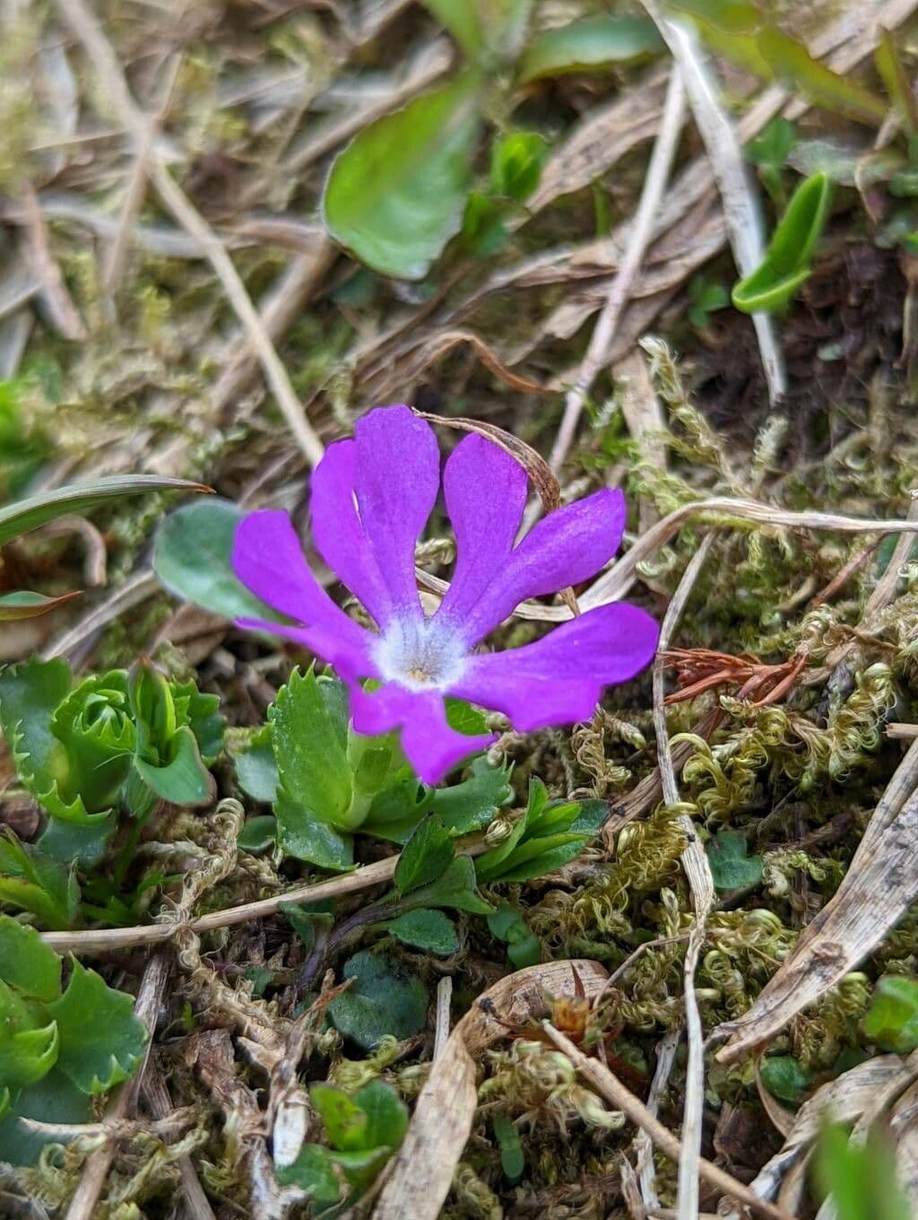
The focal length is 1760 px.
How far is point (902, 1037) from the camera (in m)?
0.103
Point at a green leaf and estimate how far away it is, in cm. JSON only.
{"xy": [407, 180], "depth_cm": 14.6}
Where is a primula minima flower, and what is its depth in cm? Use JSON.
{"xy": [474, 600], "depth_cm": 11.2}
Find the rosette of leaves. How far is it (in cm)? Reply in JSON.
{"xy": [349, 779], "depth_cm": 11.3}
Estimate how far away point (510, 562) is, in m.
0.110
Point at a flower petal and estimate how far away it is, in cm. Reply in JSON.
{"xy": [395, 494], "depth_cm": 11.0}
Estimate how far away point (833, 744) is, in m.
0.116
